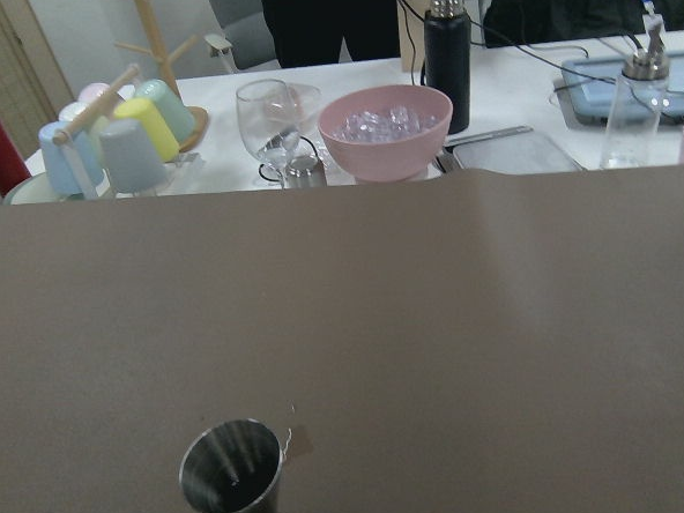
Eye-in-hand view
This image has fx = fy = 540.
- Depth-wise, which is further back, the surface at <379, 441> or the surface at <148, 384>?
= surface at <148, 384>
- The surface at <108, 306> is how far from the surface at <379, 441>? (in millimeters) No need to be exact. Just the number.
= 306
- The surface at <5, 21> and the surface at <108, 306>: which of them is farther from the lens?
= surface at <5, 21>
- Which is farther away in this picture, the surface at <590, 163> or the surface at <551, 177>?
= surface at <590, 163>
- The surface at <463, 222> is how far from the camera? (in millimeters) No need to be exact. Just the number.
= 539
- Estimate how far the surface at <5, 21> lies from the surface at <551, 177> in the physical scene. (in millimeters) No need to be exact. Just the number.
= 1808
